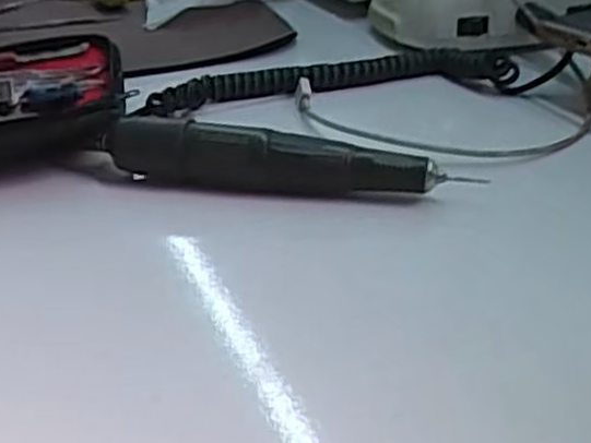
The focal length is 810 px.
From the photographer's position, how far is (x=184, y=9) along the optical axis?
0.592 m

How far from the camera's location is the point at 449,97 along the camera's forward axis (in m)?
0.475

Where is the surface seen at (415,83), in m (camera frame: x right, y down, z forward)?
(0.070, -0.081, 0.480)

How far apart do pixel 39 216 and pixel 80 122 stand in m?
0.049

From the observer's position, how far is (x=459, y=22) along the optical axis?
0.499 m

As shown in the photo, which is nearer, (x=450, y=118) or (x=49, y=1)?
(x=450, y=118)

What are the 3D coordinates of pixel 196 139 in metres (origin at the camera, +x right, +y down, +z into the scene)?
(-0.044, -0.037, 0.361)

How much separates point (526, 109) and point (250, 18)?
22.6 cm

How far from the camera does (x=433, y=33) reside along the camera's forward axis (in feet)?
1.664

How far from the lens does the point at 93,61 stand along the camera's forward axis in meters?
0.487

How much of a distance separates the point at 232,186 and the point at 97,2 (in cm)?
34.4

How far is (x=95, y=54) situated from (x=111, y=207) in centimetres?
15.9

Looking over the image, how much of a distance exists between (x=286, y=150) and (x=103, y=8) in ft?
1.147

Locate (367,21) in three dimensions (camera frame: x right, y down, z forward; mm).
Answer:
(51, -142, 578)

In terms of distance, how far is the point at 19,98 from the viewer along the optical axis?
17.44 inches

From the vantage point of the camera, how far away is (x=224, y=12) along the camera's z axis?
592 mm

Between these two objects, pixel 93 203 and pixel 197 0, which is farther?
pixel 197 0

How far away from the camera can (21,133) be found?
366 millimetres

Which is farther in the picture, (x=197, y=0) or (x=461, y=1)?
(x=197, y=0)

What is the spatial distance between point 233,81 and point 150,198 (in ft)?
0.375

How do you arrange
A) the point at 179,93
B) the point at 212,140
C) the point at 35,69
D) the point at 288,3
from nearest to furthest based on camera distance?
the point at 212,140 < the point at 179,93 < the point at 35,69 < the point at 288,3

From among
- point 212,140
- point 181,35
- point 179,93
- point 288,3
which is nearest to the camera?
point 212,140

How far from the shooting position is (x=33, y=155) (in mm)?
377
